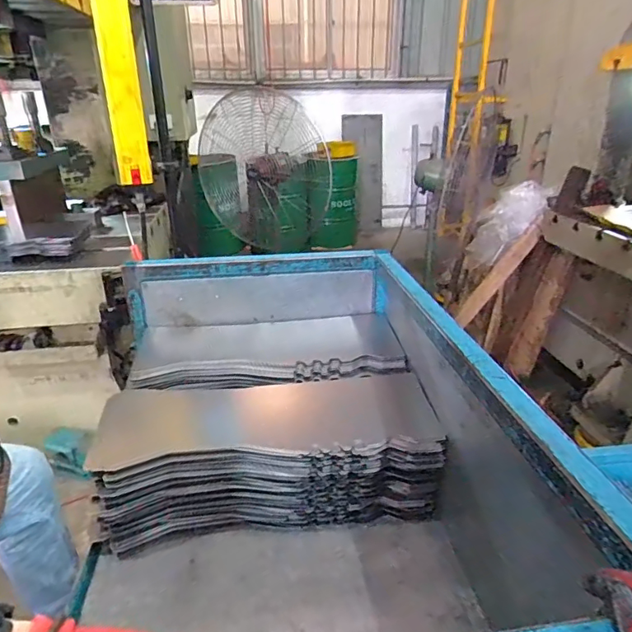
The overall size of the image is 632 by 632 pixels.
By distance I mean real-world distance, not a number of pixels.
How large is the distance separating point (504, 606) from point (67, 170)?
2.017 m

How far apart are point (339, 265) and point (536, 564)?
0.771 metres

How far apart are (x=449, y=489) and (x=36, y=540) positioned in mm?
728

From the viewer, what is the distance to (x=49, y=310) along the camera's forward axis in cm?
130.7

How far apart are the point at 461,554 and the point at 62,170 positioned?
6.399 ft

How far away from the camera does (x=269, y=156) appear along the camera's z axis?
2307mm

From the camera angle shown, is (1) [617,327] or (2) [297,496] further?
(1) [617,327]

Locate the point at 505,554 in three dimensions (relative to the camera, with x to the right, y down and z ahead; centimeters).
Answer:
(26.7, 33.5, 67.8)

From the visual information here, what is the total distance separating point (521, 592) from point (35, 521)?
0.778 meters

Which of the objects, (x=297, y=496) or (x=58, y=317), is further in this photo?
(x=58, y=317)

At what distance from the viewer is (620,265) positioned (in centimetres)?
169.0

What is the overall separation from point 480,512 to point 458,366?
0.775ft

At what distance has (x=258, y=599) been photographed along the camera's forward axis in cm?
78.0

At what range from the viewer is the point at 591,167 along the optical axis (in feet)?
6.620

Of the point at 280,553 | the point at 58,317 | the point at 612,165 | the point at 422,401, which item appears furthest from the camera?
the point at 612,165

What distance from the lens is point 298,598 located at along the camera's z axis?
2.541ft

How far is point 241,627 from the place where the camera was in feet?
2.416

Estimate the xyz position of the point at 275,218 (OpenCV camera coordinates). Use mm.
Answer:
(-208, -502, 2478)

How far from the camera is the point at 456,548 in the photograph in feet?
2.688

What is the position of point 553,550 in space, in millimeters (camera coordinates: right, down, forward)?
(275, 271, 556)

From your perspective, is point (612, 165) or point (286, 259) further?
point (612, 165)

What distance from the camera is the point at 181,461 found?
2.786ft

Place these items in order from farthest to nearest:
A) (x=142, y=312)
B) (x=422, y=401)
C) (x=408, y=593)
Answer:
(x=142, y=312), (x=422, y=401), (x=408, y=593)
